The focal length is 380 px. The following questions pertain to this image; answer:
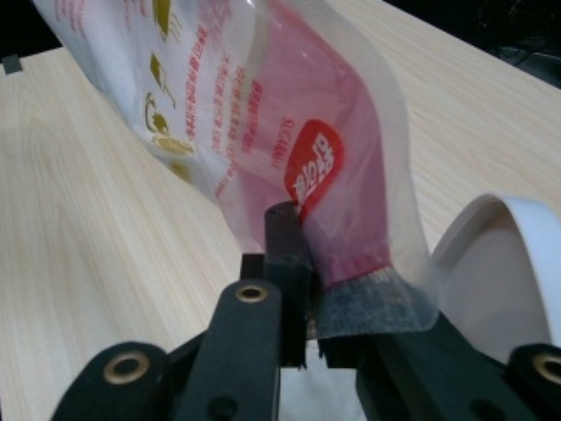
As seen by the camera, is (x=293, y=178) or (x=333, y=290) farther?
(x=293, y=178)

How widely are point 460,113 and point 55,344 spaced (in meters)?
0.432

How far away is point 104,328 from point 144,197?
0.123 metres

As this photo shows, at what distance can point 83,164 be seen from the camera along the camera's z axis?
14.57 inches

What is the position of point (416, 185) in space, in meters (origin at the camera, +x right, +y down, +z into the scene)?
(0.123, -0.023, 0.348)

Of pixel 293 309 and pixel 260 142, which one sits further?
pixel 260 142

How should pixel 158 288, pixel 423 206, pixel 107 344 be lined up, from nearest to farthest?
1. pixel 107 344
2. pixel 158 288
3. pixel 423 206

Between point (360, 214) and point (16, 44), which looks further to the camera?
point (16, 44)

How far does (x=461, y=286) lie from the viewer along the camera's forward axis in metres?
0.139

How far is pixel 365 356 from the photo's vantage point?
7.4cm

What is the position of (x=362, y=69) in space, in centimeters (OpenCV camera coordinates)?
(1.6, -2.8, 7.7)

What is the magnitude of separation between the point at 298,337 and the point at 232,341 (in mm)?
25

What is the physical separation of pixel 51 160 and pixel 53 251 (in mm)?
117

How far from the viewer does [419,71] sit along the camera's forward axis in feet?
1.534

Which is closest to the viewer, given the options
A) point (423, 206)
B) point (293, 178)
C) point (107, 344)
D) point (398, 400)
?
point (398, 400)

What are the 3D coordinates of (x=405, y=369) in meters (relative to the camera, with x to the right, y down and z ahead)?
(0.020, 0.025, 0.061)

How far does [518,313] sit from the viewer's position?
10.4cm

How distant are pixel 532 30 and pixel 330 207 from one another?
80.78 inches

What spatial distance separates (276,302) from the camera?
0.072 m

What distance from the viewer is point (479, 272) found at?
4.99 inches

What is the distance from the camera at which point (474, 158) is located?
1.213ft

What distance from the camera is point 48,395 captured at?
236mm
